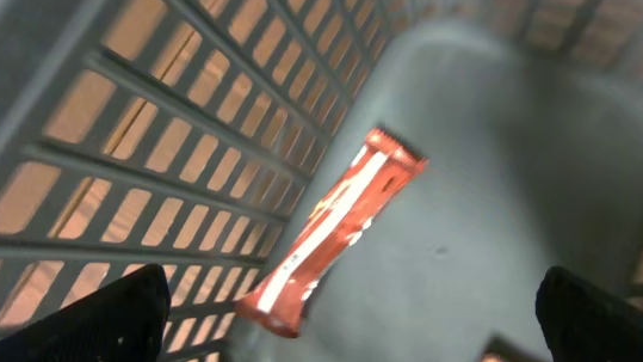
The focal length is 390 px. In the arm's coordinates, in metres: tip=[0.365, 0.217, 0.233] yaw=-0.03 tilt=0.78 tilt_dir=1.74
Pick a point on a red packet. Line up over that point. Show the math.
Red packet: pixel (385, 166)
Spot straight below the gripper: (402, 279)
Offset right in the picture ≈ -0.010 m
Offset up in the picture ≈ 0.085 m
Picture right, in the arm's axes = (cos(yaw), sin(yaw)) = (cos(-0.03), sin(-0.03)) = (1.000, -0.030)
Picture up, in the arm's axes = (-sin(yaw), cos(yaw)) = (0.030, 1.000)
Move = offset right · picture right + offset up · picture up = -0.010 · (1.000, -0.030) + 0.085 · (0.030, 1.000) = (-0.007, 0.085) m
Target = tip + move = (0.365, 0.217) + (-0.007, 0.085) = (0.358, 0.302) m
Length of the move = √((-0.007)² + 0.085²) = 0.085 m
Lined up to begin with (within 0.02 m)? 0.085 ≥ 0.02, so no
